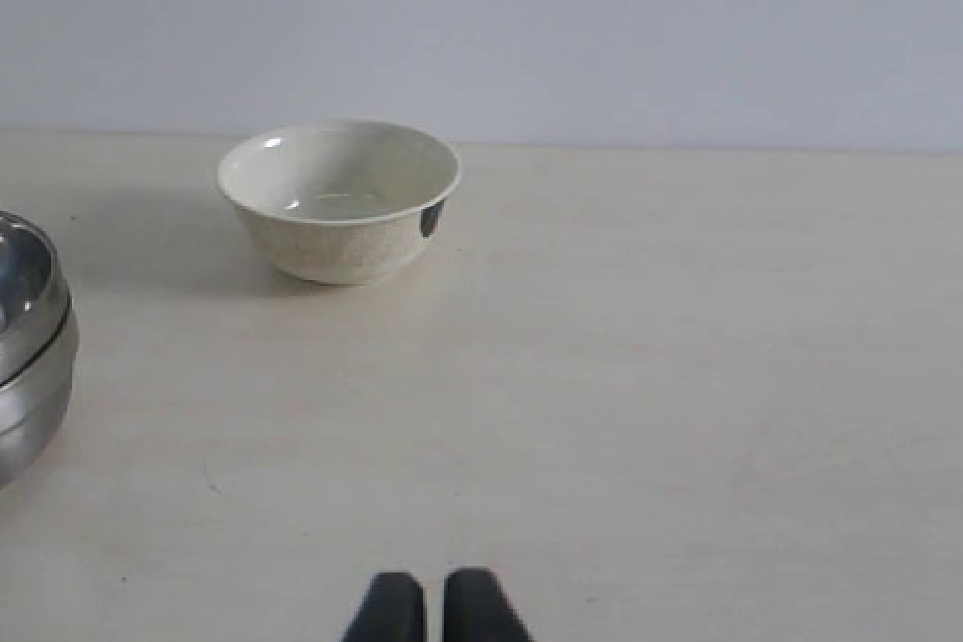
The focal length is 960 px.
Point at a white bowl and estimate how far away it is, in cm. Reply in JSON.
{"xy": [339, 196], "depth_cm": 56.1}
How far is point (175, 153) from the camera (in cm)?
64.7
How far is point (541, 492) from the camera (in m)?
0.377
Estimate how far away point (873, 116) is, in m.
0.640
